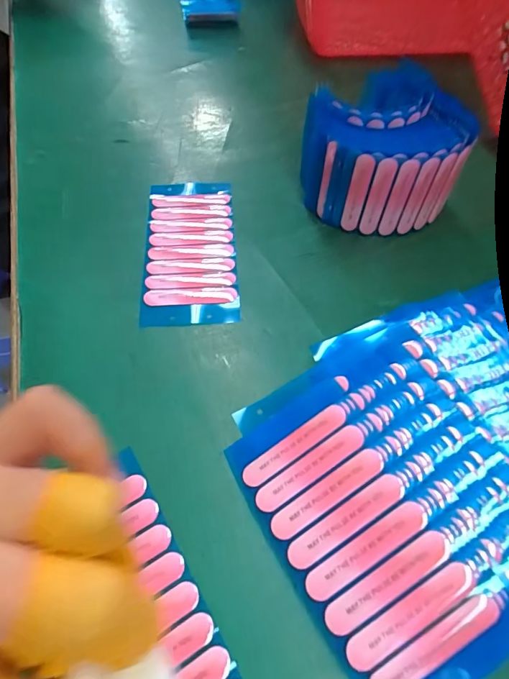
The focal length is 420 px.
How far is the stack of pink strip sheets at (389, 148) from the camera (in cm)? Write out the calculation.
Opposite edges: (302, 137), (478, 137)
Physical span ≈ 11.2 cm
Span in the image = 478 − 302 = 176 px
Distance from the camera = focal length × physical span ÷ span in the image = 420 × 11.2 ÷ 176 = 26.7 cm
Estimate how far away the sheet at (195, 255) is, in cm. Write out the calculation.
Opposite edges: (187, 183), (187, 326)
Physical span ≈ 8.8 cm
Span in the image = 326 − 183 = 143 px
Distance from the camera = focal length × physical span ÷ span in the image = 420 × 8.8 ÷ 143 = 25.8 cm
